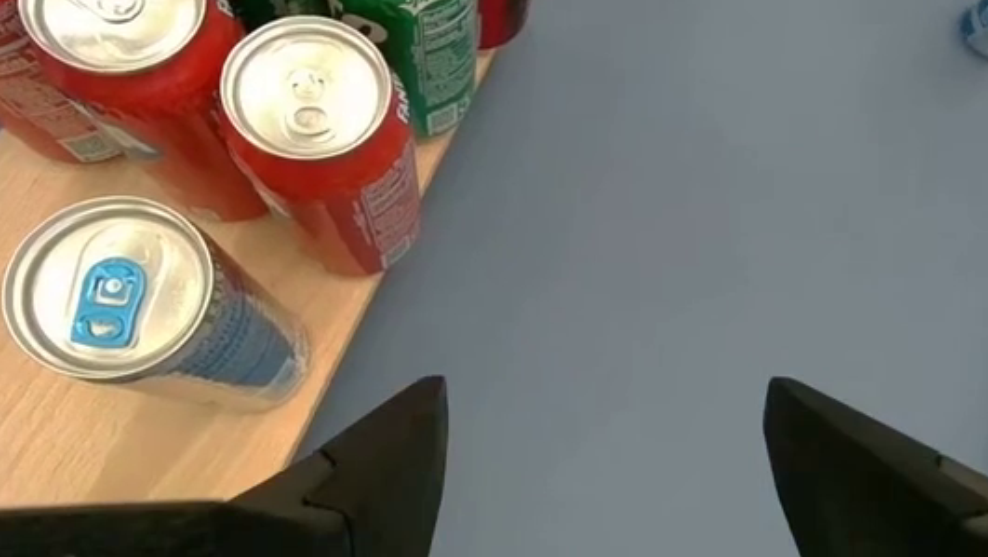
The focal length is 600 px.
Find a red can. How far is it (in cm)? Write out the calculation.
Location: (134, 30)
Edge pixels: (111, 127), (227, 7)
Span in pixels = sqrt((227 - 111)^2 + (127 - 7)^2) = 167 px
True span ≈ 5.8 cm
Depth = focal length * true span / span in pixels = 600 * 5.8 / 167 = 20.8 cm
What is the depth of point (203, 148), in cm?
22.9
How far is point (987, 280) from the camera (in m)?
0.44
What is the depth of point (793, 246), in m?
0.41
